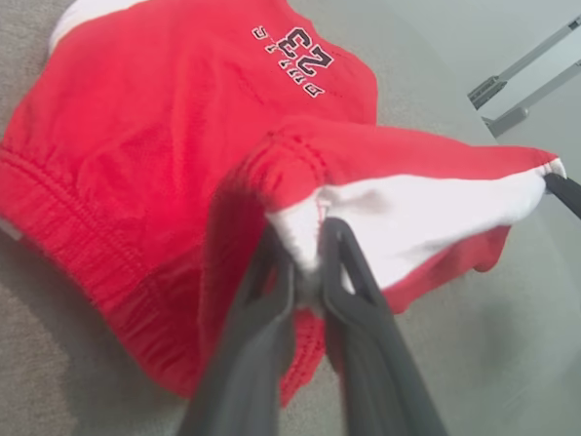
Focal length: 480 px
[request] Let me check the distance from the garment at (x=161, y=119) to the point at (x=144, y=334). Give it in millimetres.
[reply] approx. 86 millimetres
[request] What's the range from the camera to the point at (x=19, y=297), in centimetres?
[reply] approx. 15.8 centimetres
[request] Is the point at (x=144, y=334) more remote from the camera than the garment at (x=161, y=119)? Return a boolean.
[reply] false
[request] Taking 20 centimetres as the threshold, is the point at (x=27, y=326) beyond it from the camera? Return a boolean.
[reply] false
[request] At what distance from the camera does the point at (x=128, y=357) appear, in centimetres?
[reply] approx. 17.6 centimetres
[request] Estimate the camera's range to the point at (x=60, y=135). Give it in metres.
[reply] approx. 0.167 metres
